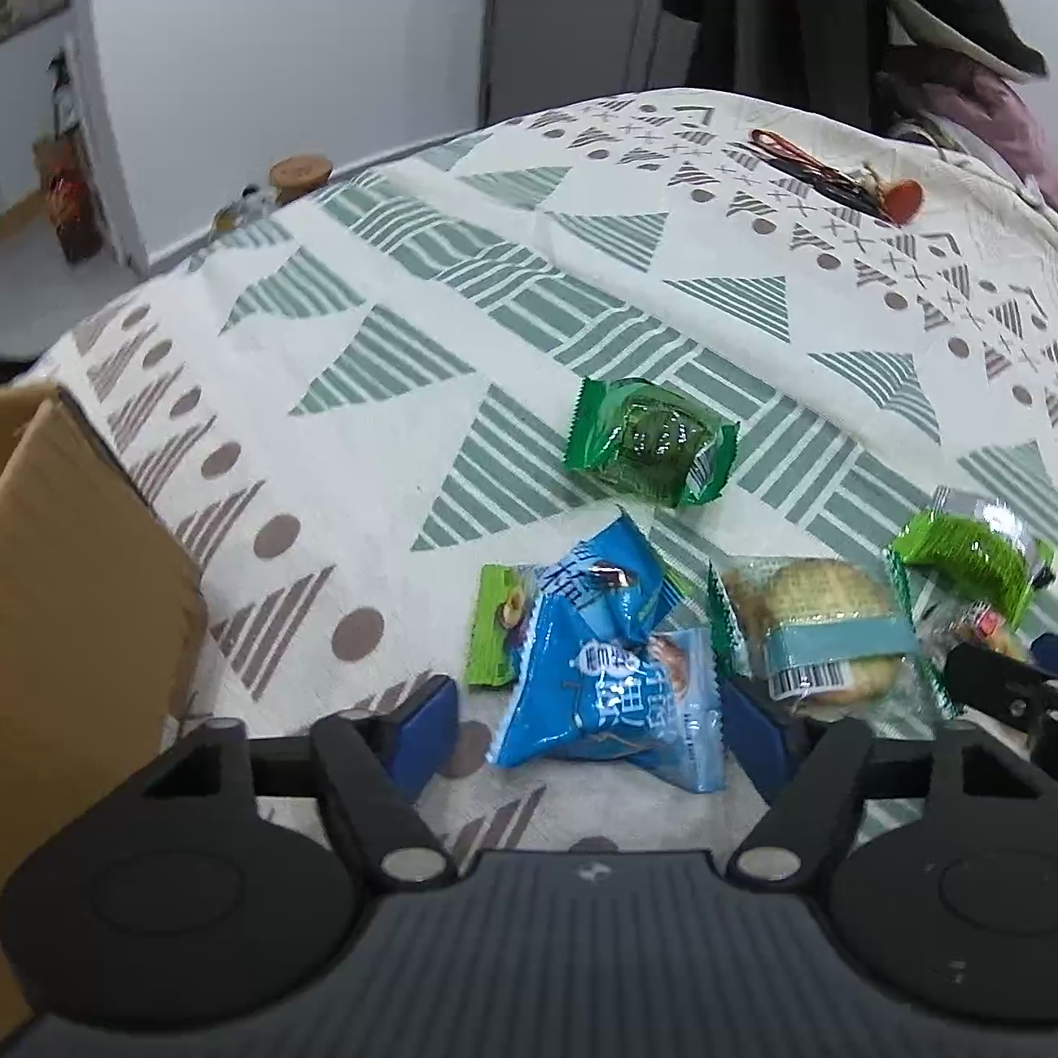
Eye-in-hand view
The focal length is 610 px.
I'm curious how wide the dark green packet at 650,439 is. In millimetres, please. Around 38 millimetres, I'd say.
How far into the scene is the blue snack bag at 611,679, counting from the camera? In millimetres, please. It's 146 millimetres away.
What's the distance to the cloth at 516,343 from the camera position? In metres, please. Roughly 0.252 metres from the viewpoint.
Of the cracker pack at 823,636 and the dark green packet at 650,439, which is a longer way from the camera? The dark green packet, it's more distant.
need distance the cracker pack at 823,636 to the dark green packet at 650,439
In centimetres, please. Just about 8.2 centimetres.
